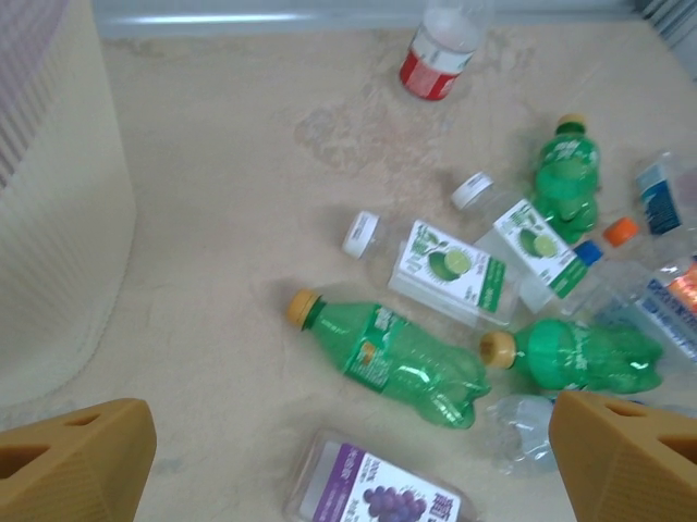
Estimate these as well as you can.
If the bin located at (54, 216) is the target, which direction of camera turn would correct the aim, left or right?
[a] right
[b] left
[b]
After a vertical cut through the gripper's center, which piece, left or right, should I keep to get rid of the red-capped bottle located at (435, 56)?
[a] left
[b] right
[a]
If the two objects were actually the same size, which would look smaller in the image, the purple-labelled bottle located at (380, 494) or the red-capped bottle located at (435, 56)?
[a] the purple-labelled bottle
[b] the red-capped bottle
[b]
Trimming the image upward from its lower edge, which of the purple-labelled bottle located at (380, 494) or the red-capped bottle located at (435, 56) is the first to be trimmed off?
[a] the red-capped bottle
[b] the purple-labelled bottle
[b]
